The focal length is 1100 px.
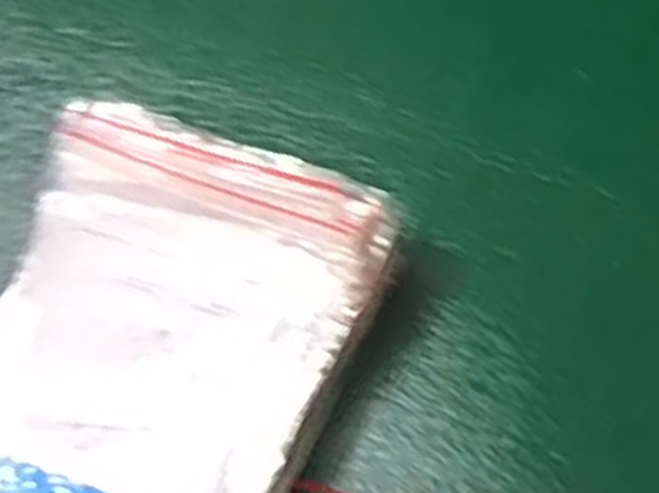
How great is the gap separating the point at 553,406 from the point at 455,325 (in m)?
0.073

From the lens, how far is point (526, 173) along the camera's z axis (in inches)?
25.92

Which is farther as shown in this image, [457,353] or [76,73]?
[76,73]

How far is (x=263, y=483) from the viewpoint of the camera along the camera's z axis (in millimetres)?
570

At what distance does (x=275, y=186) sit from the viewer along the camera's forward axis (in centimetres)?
58.8

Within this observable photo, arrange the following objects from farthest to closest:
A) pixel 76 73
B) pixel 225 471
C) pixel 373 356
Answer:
pixel 76 73 → pixel 373 356 → pixel 225 471

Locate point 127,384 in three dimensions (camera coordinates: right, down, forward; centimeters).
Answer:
(-10.7, 7.4, 59.4)

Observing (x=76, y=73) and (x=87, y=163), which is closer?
(x=87, y=163)

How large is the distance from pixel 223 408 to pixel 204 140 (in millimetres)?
144

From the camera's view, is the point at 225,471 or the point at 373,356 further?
the point at 373,356

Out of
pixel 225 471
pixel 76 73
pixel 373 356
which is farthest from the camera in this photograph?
pixel 76 73

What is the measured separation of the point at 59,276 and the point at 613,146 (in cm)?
33.6

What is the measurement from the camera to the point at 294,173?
1.936 feet

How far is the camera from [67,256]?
615 millimetres

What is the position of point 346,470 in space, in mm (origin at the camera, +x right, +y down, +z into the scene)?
(10, 125, 612)

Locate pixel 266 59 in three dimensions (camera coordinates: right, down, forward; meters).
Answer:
(-0.040, -0.119, 0.707)

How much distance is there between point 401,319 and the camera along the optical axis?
0.634 meters

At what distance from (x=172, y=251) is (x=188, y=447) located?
0.344 ft

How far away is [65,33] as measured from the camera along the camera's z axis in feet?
2.376

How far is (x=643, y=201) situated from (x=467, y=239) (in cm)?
11.3

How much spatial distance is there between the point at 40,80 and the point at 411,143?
24.2cm

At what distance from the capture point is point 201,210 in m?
0.595

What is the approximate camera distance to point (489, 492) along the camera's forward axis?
605mm
